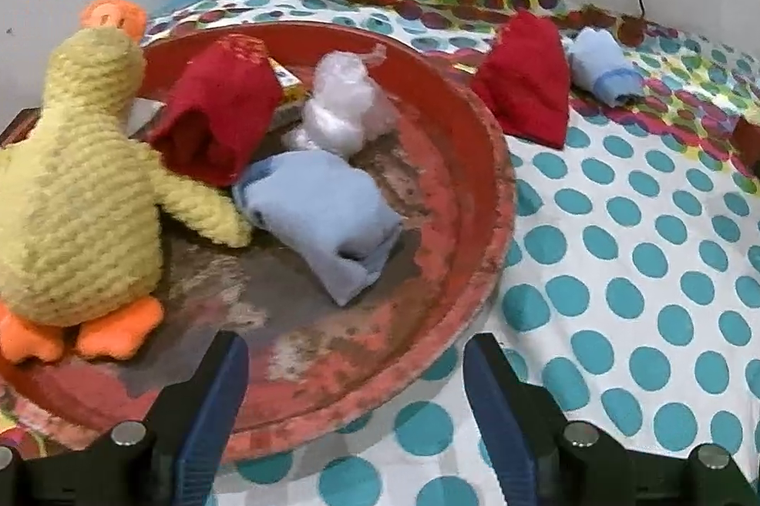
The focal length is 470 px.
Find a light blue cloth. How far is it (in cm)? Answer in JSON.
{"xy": [321, 208], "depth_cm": 20.7}
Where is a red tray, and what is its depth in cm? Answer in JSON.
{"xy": [325, 361], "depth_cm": 19.9}
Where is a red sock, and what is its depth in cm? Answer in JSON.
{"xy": [522, 79], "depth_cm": 29.3}
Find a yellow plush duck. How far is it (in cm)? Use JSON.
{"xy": [73, 198], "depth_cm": 18.1}
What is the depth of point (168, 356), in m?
0.20
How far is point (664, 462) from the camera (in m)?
0.07
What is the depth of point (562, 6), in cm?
43.2
